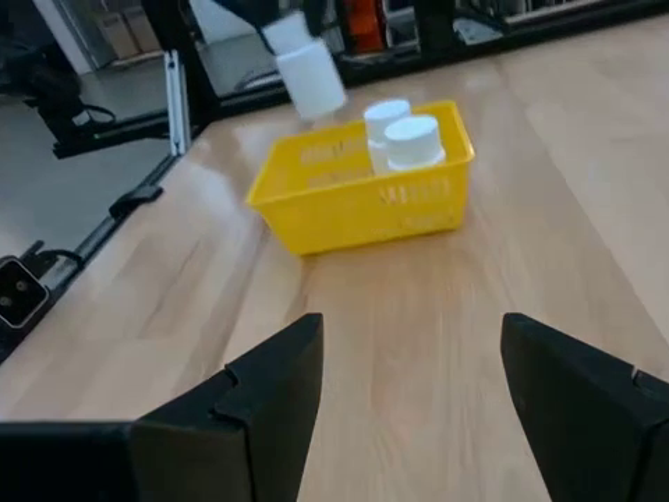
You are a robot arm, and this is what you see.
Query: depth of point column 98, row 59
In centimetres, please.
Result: Roughly 477.6 cm
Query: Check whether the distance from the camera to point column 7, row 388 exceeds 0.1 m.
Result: Yes
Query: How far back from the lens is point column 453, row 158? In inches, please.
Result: Roughly 11.6 in
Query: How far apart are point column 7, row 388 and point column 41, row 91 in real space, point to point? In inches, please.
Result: Roughly 21.8 in
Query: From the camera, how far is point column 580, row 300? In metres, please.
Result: Roughly 0.234 m
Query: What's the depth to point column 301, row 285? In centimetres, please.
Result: Roughly 31.7 cm
